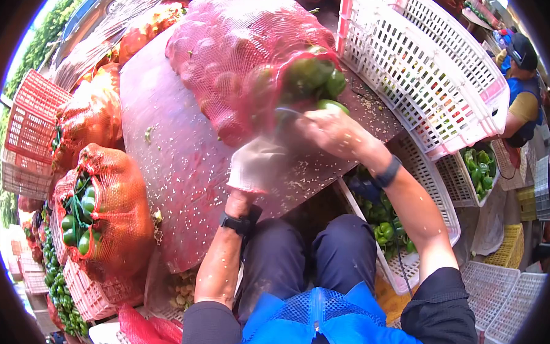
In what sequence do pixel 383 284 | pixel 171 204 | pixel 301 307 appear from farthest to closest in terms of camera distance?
pixel 383 284, pixel 171 204, pixel 301 307

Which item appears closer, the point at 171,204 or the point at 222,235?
the point at 222,235

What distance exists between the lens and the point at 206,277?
30.5cm

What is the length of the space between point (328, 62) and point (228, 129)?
0.27 metres

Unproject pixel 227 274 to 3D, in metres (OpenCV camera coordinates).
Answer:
(-0.092, 0.199, 0.319)

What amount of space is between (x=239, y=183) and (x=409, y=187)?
308 mm

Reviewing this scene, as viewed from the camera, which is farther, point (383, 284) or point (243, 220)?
point (383, 284)

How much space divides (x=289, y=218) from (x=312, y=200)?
0.455 ft

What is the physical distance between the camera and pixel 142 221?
0.37 metres

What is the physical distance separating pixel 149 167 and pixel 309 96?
1.868 ft

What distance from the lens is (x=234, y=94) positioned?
13.92 inches

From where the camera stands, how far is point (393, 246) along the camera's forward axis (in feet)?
2.11

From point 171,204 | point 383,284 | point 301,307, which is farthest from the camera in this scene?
point 383,284

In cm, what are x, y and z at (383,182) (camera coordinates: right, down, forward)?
(18.6, 1.8, 28.4)

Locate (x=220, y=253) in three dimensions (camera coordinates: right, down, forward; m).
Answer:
(-0.105, 0.154, 0.324)

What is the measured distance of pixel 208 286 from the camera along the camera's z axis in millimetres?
296

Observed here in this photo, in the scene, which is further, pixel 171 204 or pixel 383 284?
pixel 383 284

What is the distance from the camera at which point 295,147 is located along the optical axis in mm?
477

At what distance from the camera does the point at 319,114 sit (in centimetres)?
30.0

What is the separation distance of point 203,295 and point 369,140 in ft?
1.38

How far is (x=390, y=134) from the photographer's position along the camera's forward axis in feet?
1.51

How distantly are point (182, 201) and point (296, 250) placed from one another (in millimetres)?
357

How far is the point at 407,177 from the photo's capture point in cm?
26.6
